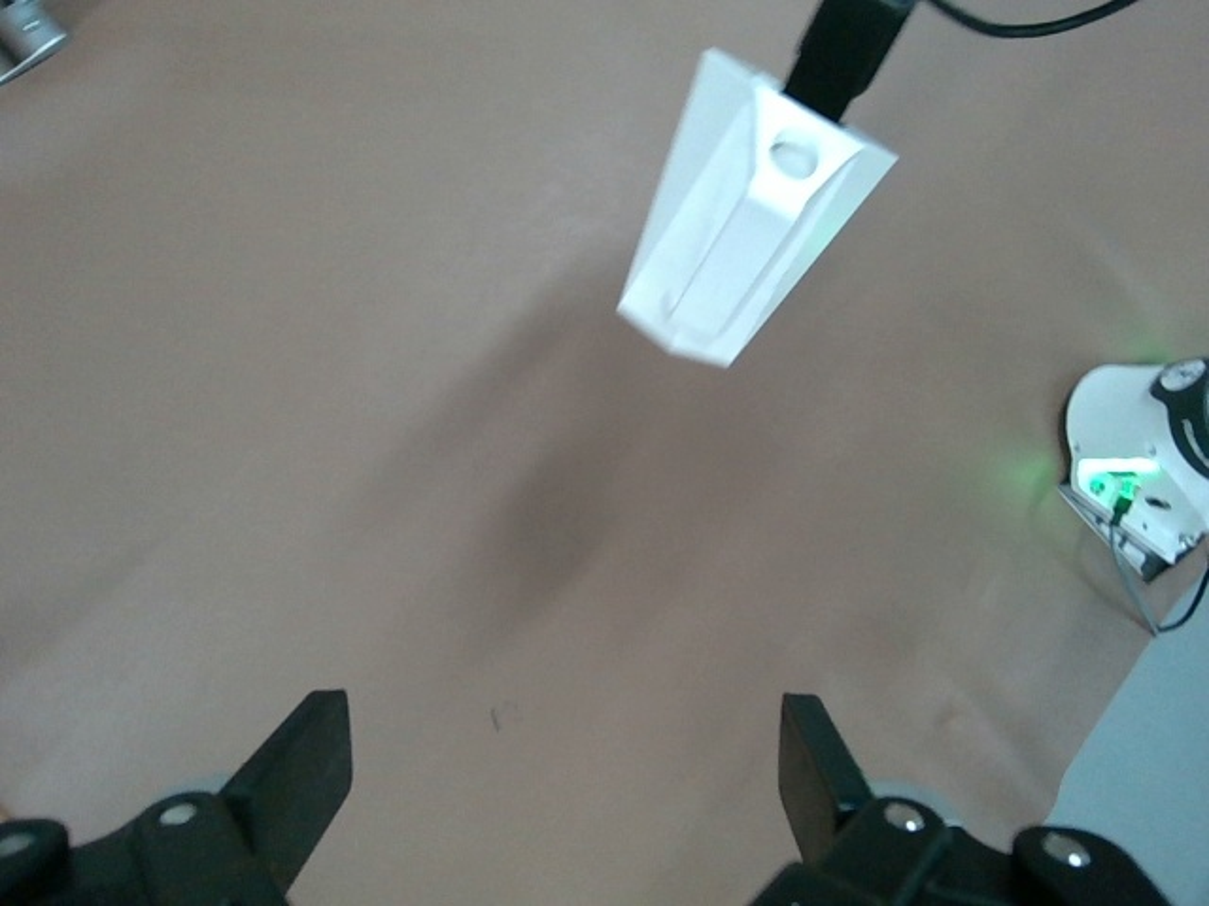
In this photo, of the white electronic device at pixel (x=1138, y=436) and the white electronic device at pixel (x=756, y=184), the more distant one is the white electronic device at pixel (x=1138, y=436).
